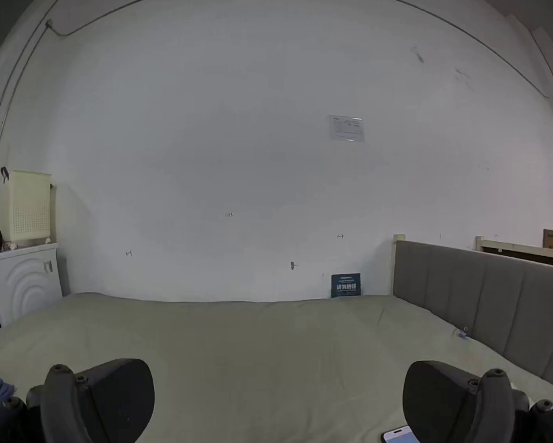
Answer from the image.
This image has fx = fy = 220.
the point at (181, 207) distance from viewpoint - 1.17 meters
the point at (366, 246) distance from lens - 1.21 meters
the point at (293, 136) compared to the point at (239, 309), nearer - The point at (239, 309)
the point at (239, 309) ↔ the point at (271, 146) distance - 0.87 meters
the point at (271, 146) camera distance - 1.20 meters
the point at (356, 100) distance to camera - 1.24 meters
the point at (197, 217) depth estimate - 1.17 meters
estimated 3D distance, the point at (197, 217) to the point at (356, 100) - 1.18 meters
